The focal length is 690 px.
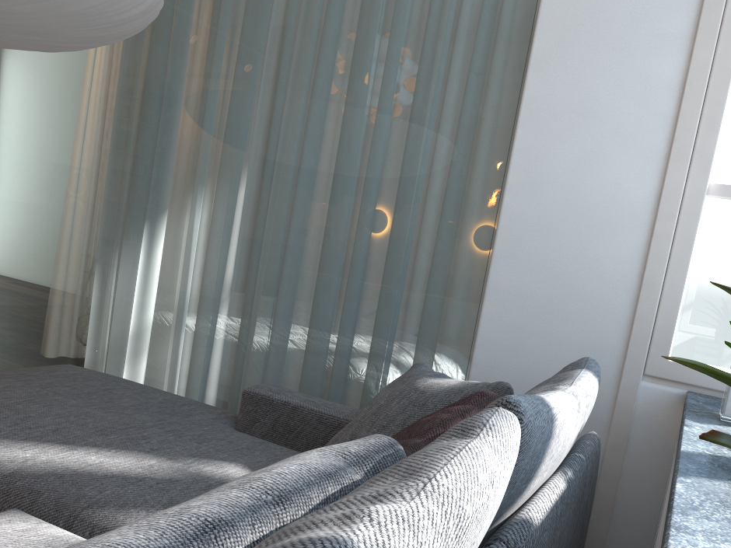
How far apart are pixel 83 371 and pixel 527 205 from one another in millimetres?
1672

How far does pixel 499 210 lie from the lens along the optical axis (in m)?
2.27

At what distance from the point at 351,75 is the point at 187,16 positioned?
31.0 inches

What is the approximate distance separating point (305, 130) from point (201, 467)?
1.30m

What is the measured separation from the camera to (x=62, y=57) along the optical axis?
10.0 ft

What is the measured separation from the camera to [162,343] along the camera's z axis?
276cm

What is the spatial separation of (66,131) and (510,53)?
194 centimetres

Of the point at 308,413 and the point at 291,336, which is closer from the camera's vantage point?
the point at 308,413

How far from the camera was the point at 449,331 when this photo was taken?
2.23 m

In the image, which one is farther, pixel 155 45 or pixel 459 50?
pixel 155 45

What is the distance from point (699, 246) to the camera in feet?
87.1

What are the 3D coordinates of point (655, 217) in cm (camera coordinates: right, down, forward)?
(82, -16, 198)

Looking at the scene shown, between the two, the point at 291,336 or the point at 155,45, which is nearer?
the point at 291,336

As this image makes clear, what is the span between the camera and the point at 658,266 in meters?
1.96

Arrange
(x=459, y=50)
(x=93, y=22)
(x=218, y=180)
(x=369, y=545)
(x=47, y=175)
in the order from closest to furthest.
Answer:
(x=369, y=545), (x=93, y=22), (x=459, y=50), (x=218, y=180), (x=47, y=175)

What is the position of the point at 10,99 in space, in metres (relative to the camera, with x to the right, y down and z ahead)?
(-1.62, -0.79, 3.19)

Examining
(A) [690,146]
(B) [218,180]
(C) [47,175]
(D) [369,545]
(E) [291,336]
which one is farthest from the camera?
(C) [47,175]

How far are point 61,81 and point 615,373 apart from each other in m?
2.56

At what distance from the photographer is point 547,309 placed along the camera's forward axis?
210 cm

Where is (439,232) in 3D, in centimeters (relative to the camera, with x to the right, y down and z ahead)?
(24, -13, 226)

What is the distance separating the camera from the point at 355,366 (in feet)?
7.80

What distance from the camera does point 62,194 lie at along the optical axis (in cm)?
303

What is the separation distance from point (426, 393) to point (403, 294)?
2.01 feet
